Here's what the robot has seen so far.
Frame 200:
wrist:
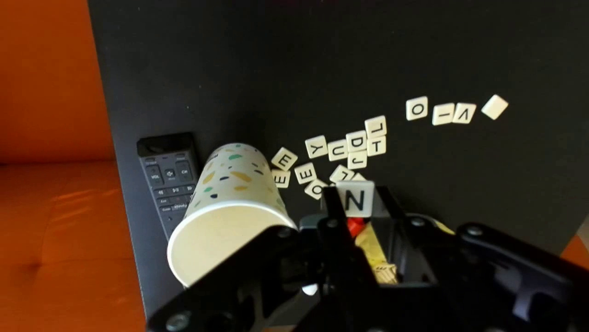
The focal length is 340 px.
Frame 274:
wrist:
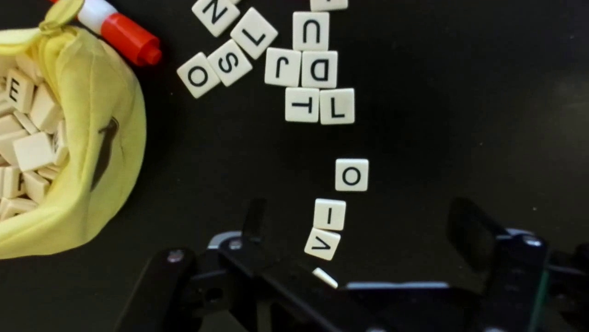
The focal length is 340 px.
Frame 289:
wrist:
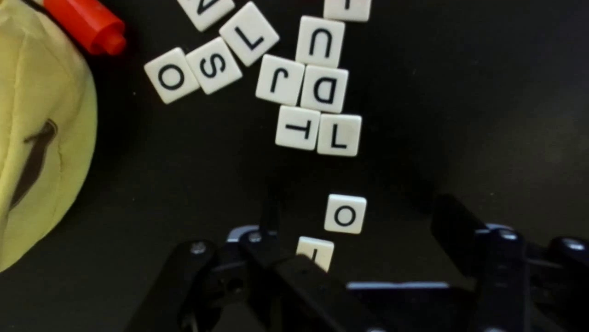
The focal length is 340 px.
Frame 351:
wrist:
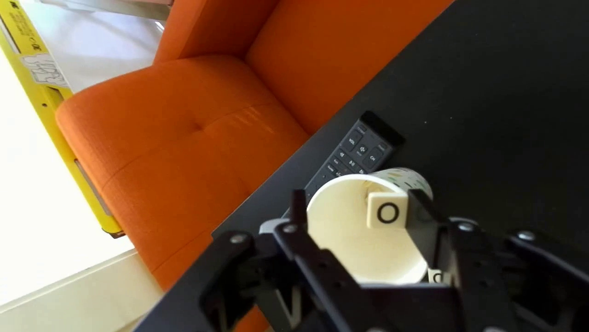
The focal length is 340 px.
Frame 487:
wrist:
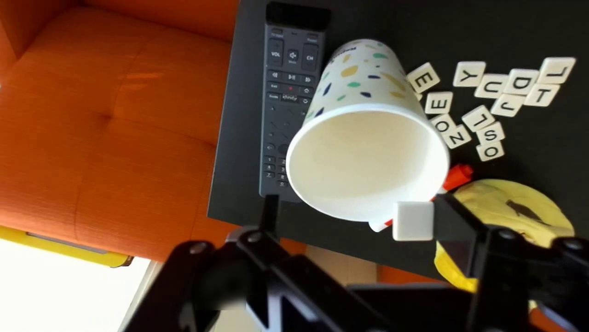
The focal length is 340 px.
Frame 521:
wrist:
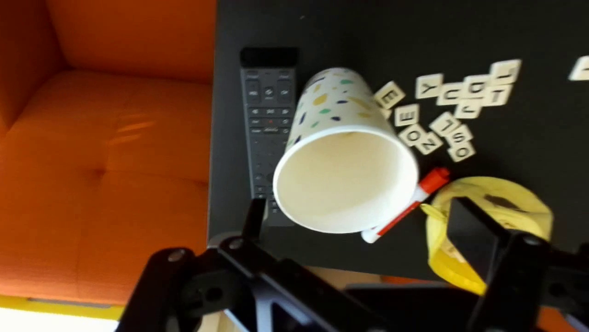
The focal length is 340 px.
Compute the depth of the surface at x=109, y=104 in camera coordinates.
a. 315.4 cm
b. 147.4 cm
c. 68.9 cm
c
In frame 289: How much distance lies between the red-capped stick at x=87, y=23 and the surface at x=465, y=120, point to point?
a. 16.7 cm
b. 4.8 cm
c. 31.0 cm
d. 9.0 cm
a
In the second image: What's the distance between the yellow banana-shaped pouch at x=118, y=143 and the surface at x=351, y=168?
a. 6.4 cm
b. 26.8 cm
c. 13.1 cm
c
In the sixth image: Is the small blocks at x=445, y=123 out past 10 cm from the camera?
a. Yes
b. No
a
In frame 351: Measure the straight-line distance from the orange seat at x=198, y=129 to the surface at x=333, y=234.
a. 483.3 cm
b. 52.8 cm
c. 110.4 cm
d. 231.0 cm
b
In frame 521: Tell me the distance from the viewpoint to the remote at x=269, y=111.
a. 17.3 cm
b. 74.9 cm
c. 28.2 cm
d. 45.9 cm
c
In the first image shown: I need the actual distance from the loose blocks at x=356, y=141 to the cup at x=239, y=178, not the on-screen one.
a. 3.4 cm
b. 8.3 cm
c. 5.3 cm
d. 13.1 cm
d
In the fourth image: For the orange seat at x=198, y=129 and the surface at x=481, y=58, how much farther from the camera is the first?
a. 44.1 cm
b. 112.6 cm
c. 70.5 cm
a
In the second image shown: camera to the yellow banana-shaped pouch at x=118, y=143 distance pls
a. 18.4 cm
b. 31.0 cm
a
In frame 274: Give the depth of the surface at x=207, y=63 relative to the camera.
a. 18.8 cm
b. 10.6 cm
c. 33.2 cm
a
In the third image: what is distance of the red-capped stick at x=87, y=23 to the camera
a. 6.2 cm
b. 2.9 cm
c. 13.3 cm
c
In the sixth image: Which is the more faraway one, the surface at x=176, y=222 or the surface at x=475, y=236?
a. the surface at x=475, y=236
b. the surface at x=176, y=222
b
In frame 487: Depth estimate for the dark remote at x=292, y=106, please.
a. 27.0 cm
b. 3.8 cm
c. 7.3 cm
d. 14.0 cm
a
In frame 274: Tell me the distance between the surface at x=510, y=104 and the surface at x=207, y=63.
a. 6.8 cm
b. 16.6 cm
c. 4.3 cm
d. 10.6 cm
b
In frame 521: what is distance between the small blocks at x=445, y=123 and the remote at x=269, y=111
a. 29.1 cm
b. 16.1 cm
b
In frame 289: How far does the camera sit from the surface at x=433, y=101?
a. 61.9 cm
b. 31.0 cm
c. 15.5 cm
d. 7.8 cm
c
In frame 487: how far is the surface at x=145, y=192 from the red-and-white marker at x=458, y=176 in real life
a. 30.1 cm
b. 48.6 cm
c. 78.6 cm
b
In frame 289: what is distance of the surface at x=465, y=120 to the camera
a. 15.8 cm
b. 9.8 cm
a
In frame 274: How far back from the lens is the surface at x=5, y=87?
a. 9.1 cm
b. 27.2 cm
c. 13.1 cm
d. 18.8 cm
d
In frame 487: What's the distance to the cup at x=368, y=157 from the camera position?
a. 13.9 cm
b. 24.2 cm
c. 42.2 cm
b
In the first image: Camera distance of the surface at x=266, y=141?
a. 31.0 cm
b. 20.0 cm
a
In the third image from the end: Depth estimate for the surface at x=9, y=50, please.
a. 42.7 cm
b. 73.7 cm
b
